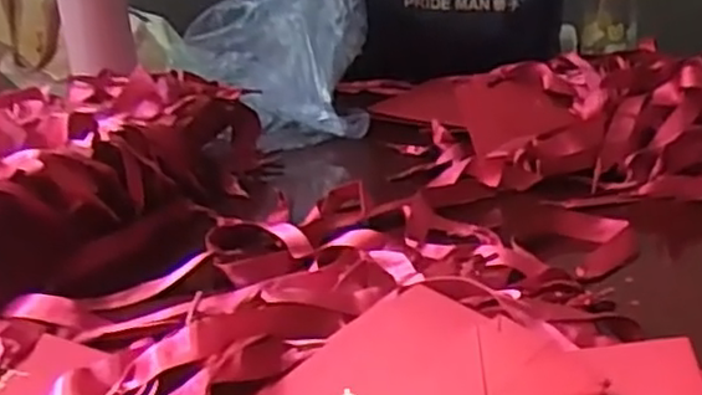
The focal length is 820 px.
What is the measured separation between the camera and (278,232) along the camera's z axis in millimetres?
628

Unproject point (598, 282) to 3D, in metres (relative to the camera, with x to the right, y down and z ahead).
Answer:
(0.178, 0.061, 0.575)

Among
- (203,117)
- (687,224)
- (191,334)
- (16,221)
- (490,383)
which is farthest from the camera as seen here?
(203,117)

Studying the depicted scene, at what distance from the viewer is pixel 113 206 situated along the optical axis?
631 millimetres

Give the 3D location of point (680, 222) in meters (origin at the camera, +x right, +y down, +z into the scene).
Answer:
(0.287, 0.022, 0.694)

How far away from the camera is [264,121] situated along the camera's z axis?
0.891 meters

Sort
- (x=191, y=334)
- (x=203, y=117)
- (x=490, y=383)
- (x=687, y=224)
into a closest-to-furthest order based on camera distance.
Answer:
(x=490, y=383) < (x=191, y=334) < (x=687, y=224) < (x=203, y=117)

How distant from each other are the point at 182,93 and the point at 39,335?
1.107 feet

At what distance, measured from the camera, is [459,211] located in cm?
73.4

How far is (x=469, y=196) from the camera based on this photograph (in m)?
0.734

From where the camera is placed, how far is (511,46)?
1.093m

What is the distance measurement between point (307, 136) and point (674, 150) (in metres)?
0.387

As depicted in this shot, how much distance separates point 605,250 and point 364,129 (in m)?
0.358

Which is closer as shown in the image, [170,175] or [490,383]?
[490,383]

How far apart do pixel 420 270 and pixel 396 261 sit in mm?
18

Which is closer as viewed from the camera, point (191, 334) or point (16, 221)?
point (191, 334)

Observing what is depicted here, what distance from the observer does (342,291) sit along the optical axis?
47.7cm

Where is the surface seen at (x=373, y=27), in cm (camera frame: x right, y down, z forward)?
(3.2, -22.7, 112.5)

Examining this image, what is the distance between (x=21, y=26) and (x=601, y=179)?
26.58 inches

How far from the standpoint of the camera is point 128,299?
22.61 inches

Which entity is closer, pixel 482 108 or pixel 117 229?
pixel 117 229

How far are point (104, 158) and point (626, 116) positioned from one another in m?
0.455

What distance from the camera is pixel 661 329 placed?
51.5cm
